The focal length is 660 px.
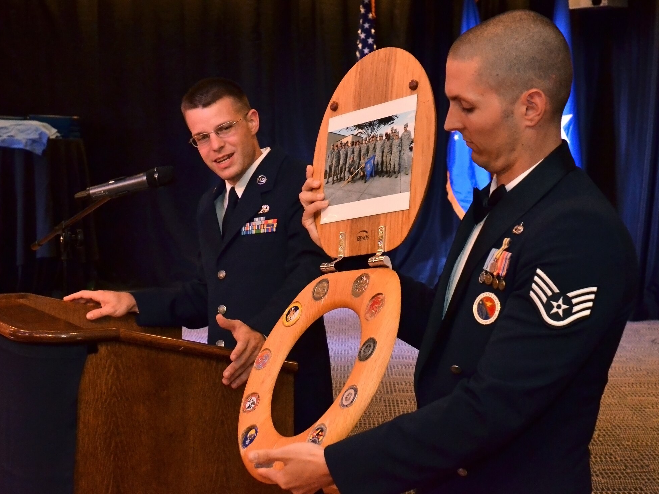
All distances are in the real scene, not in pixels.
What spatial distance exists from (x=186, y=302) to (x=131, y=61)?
4.39 metres

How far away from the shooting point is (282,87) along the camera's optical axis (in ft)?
18.6

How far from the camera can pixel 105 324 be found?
1704mm

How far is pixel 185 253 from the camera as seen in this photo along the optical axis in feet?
19.2

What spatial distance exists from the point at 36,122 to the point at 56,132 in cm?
27

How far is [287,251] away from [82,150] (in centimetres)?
368

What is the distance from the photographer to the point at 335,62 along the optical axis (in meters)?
5.52

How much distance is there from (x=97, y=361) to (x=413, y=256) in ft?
14.8

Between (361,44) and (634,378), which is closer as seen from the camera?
(634,378)

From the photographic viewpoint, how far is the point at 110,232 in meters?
5.85

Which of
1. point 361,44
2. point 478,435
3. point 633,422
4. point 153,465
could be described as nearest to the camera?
point 478,435

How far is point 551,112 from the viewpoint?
3.41ft

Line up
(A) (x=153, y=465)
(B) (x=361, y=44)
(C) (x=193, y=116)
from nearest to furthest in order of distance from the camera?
(A) (x=153, y=465), (C) (x=193, y=116), (B) (x=361, y=44)

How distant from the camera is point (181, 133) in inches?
229

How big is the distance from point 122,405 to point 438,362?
59 centimetres

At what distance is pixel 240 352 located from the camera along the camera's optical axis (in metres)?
1.36

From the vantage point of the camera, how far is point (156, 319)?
1.78 meters

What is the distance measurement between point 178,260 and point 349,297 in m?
4.87

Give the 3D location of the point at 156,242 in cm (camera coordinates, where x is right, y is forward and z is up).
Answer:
(-154, 586, 4)

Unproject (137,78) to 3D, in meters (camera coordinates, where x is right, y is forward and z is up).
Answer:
(-1.67, 5.71, 1.47)

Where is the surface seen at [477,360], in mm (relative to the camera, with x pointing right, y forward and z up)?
(233, 1033, -177)

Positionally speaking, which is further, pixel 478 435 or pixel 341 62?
pixel 341 62

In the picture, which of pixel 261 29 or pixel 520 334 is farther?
pixel 261 29
